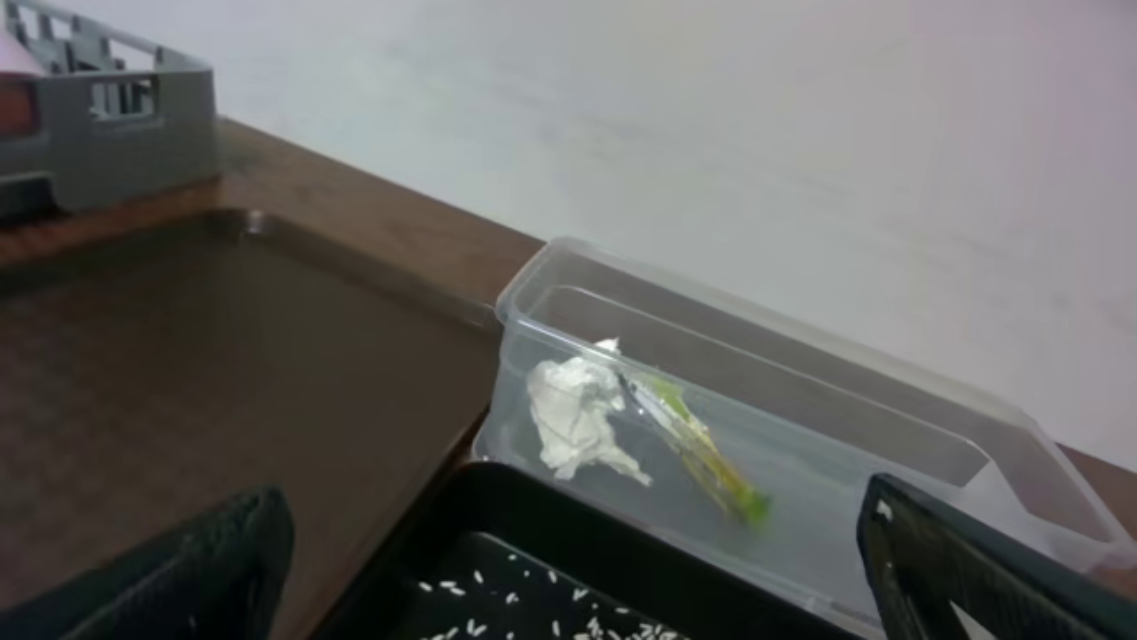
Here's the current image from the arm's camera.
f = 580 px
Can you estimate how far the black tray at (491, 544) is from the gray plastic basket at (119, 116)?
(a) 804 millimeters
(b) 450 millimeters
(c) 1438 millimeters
(b)
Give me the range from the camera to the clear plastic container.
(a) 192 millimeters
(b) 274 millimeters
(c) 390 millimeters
(c)
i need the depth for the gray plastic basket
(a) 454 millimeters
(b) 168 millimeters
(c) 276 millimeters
(a)
